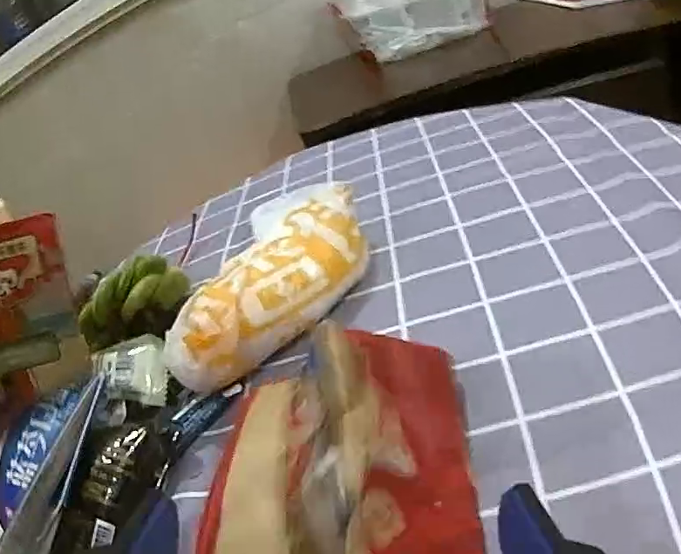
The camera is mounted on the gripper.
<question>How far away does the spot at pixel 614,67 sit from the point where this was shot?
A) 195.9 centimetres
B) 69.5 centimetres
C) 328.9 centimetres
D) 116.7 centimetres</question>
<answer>B</answer>
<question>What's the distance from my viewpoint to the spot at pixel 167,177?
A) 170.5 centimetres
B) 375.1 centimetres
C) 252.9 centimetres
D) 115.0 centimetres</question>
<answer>D</answer>
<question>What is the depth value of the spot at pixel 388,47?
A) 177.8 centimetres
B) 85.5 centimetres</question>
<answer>B</answer>
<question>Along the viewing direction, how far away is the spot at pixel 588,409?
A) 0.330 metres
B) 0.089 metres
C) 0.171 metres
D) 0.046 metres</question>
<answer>C</answer>
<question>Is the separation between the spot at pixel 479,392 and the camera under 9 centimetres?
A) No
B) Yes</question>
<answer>A</answer>
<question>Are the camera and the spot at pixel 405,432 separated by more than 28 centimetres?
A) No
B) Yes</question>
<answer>A</answer>
